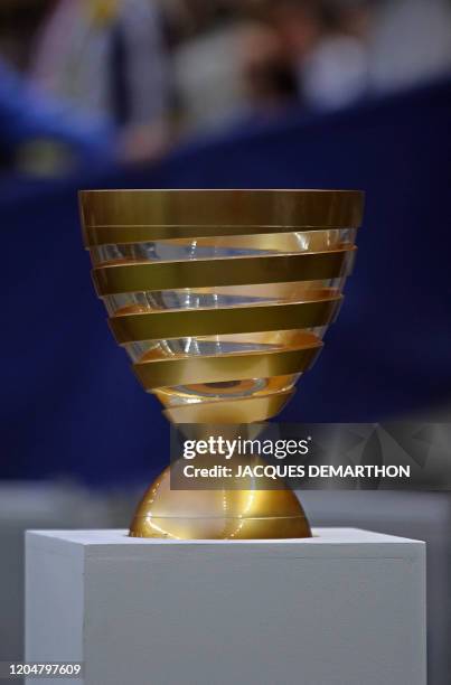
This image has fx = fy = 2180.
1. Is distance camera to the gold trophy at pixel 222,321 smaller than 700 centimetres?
yes
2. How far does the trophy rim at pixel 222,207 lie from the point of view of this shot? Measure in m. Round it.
3.03 metres
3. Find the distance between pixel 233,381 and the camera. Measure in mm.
3174 millimetres
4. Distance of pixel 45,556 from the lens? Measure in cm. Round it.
325 centimetres
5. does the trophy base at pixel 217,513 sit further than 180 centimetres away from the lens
yes
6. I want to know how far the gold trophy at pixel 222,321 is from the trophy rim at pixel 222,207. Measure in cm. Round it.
17 centimetres
